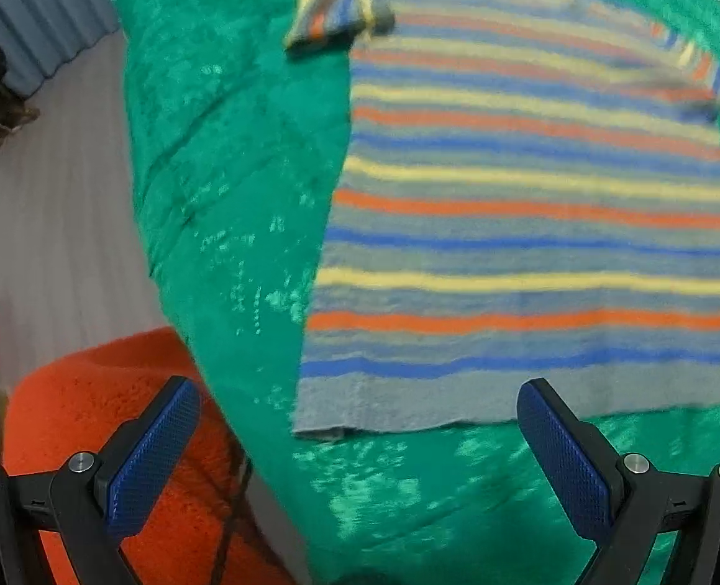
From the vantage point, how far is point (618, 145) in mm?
224

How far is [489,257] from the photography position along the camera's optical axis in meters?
0.205

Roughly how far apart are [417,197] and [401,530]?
0.603ft

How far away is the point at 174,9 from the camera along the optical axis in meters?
0.392

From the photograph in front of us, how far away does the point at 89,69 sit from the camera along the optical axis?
119.7cm

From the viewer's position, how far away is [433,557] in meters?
0.142

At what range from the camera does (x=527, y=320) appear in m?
0.188

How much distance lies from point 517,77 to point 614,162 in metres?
0.108

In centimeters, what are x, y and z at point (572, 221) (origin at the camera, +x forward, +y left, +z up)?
(20.6, -13.0, 4.2)

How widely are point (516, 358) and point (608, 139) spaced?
0.188m

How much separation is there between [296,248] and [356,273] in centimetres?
4.4

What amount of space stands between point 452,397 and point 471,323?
0.132ft

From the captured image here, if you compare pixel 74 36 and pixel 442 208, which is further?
pixel 74 36

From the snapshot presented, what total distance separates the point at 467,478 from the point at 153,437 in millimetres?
138

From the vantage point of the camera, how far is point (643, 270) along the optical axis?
0.186 m

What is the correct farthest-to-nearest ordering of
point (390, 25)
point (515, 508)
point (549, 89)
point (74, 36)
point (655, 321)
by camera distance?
point (74, 36) → point (390, 25) → point (549, 89) → point (655, 321) → point (515, 508)

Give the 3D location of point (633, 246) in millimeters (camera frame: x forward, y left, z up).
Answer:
(193, -170, 26)

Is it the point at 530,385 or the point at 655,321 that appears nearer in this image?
the point at 530,385

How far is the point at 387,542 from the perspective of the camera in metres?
0.150

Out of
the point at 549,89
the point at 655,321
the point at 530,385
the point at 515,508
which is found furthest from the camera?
the point at 549,89

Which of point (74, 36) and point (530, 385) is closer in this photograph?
point (530, 385)

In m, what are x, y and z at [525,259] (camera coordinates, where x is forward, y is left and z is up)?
(0.201, -0.093, 0.018)

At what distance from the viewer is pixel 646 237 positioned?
0.193 m
